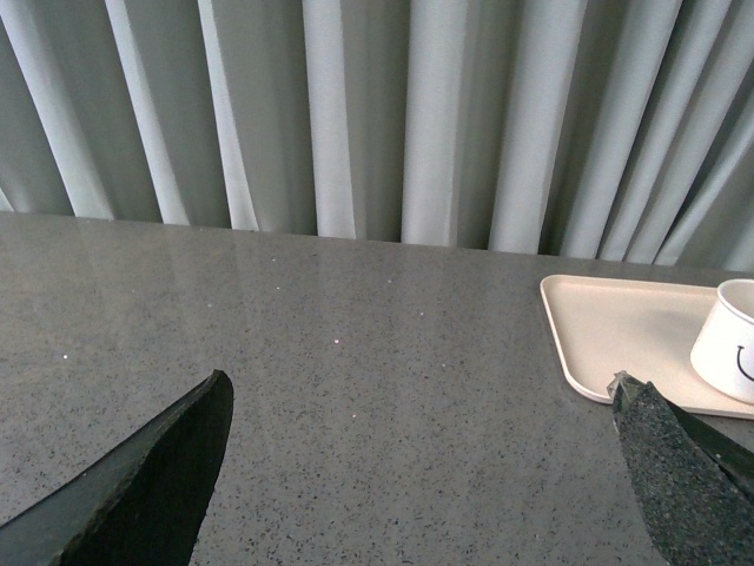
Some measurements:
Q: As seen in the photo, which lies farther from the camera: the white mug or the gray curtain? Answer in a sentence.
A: As for the white mug and the gray curtain, the farther away is the gray curtain.
